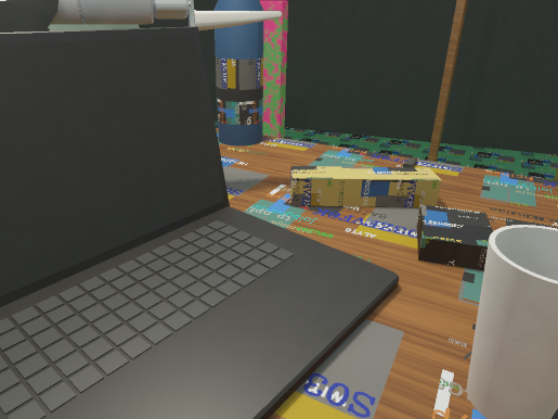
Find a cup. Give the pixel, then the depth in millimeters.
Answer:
[534,324], 228 millimeters

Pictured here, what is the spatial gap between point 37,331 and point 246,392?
0.551 feet

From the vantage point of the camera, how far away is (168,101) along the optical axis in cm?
43.8

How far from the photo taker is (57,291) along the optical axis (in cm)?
35.5

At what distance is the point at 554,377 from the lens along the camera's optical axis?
23.9 cm

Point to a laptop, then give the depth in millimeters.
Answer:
[99,261], 396 millimeters

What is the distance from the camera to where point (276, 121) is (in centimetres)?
205.5

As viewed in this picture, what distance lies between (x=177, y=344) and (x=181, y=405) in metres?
0.053

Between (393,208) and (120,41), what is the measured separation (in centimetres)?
37.5

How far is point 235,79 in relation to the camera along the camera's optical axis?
74.1cm

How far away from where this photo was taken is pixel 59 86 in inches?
13.85

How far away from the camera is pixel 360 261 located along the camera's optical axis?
1.362 ft

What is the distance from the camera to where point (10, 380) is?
26.7 centimetres

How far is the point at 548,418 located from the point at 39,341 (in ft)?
1.116

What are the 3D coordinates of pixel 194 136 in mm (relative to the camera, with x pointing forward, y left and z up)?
(469, 95, 83)

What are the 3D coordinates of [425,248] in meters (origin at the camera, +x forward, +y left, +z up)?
(0.434, -0.147, -0.039)

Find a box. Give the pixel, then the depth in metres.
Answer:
(363, 187), 0.545 metres

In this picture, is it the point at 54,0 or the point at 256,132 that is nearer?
the point at 54,0
